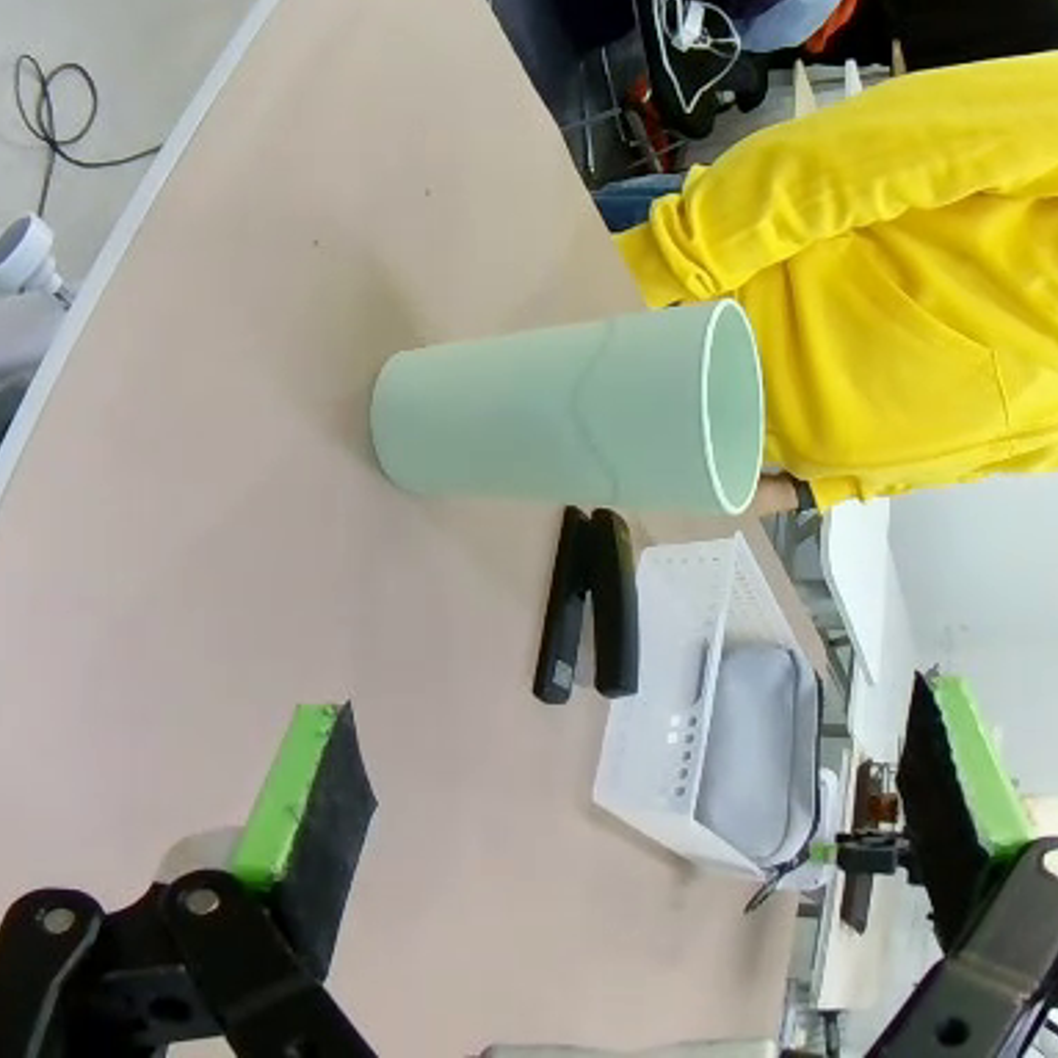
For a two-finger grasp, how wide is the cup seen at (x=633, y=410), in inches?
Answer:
approx. 2.8in
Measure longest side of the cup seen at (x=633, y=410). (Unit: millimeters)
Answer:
approx. 176mm
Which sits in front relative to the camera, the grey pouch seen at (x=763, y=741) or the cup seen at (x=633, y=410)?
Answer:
the cup
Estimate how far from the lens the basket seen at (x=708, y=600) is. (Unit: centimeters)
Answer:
approx. 68.0cm
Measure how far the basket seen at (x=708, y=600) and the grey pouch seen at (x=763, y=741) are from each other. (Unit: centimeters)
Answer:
approx. 16.9cm
